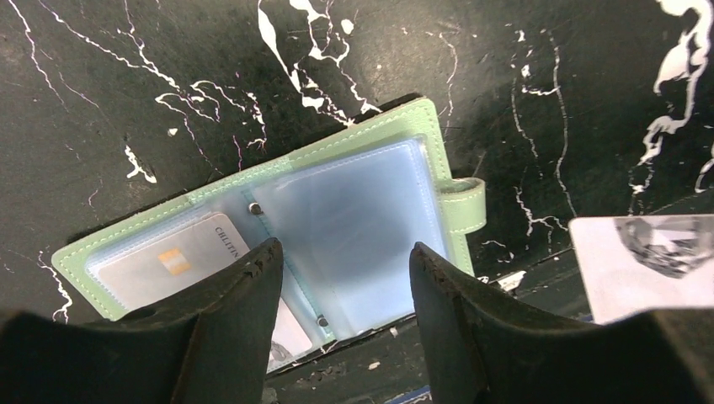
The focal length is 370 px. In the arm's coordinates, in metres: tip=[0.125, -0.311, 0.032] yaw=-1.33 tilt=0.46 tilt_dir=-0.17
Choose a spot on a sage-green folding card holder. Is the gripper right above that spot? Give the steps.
Sage-green folding card holder: pixel (360, 195)
Spot straight below the gripper: (343, 245)
Error right in the picture ~ 0.007 m
Error up in the picture ~ 0.023 m
Picture right, in the arm's axes = (cos(yaw), sin(yaw)) = (cos(-1.33), sin(-1.33)) = (0.238, -0.971)
Picture up, in the arm's axes = (-sin(yaw), cos(yaw)) = (0.971, 0.238)
Move = error right * picture right + error up * picture up = 0.007 * (0.238, -0.971) + 0.023 * (0.971, 0.238) = (0.024, -0.001) m
New position = tip + move = (0.125, -0.311) + (0.024, -0.001) = (0.149, -0.312) m
Length of the move = sqrt(0.024**2 + (-0.001)**2) = 0.024 m
Lined up (within 0.02 m)? 0.024 >= 0.02, so no
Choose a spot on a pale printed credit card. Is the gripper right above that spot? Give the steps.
Pale printed credit card: pixel (646, 254)
Spot straight below the gripper: (343, 245)
Error right in the picture ~ 0.076 m
Error up in the picture ~ 0.026 m (measured in the arm's xy plane; from this camera angle, the point appears below the landing spot)
Picture right, in the arm's axes = (cos(yaw), sin(yaw)) = (cos(-1.33), sin(-1.33)) = (0.238, -0.971)
Picture up, in the arm's axes = (-sin(yaw), cos(yaw)) = (0.971, 0.238)
Move = error right * picture right + error up * picture up = 0.076 * (0.238, -0.971) + 0.026 * (0.971, 0.238) = (0.043, -0.068) m
New position = tip + move = (0.125, -0.311) + (0.043, -0.068) = (0.168, -0.379) m
Length of the move = sqrt(0.043**2 + (-0.068)**2) = 0.080 m
Lined up (within 0.02 m)? 0.080 >= 0.02, so no
